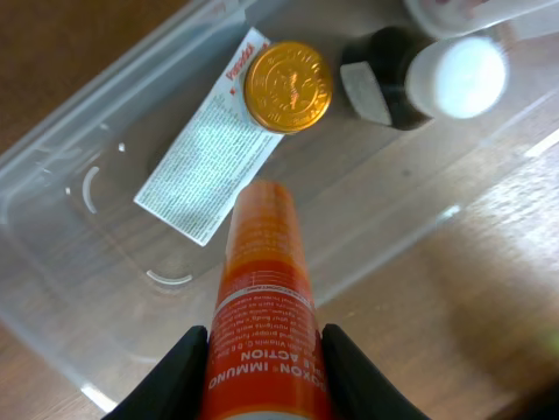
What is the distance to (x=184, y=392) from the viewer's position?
0.226 ft

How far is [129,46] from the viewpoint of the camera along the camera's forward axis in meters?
0.231

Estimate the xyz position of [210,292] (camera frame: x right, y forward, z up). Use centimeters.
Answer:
(-5.2, 28.0, -6.1)

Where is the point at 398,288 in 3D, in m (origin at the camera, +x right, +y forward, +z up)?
(0.092, 0.296, -0.061)

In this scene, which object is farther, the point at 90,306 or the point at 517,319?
the point at 517,319

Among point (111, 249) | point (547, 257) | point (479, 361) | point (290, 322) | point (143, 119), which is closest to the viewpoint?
point (290, 322)

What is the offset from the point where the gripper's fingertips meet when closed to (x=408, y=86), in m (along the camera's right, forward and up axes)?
(0.057, 0.064, 0.085)

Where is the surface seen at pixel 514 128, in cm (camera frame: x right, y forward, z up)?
(16.6, 27.1, 5.7)

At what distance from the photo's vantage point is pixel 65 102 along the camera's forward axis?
9.26 inches

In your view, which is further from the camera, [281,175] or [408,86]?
[281,175]

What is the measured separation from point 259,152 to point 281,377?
0.541ft

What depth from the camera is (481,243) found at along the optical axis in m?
0.293

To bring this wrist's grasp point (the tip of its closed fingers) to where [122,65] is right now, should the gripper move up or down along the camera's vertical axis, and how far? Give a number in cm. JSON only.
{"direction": "up", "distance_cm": 8.9}

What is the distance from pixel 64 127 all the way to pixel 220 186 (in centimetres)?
9.4

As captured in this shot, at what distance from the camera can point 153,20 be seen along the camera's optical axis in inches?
9.01

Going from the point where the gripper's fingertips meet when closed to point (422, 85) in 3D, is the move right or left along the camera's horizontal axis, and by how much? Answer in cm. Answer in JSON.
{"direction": "right", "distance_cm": 5.9}

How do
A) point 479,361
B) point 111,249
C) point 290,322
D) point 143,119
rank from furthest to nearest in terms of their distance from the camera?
1. point 479,361
2. point 111,249
3. point 143,119
4. point 290,322

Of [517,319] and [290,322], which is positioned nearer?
[290,322]

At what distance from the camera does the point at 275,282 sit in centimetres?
9.8

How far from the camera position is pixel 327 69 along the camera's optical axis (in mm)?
170

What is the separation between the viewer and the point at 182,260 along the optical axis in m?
0.270

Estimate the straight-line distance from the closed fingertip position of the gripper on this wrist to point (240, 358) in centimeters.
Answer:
1.9

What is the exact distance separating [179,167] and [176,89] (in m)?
0.056

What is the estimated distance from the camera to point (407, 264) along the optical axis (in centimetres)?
29.1

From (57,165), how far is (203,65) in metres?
0.116

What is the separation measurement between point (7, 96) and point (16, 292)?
136 millimetres

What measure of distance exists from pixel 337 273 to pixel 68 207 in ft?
0.646
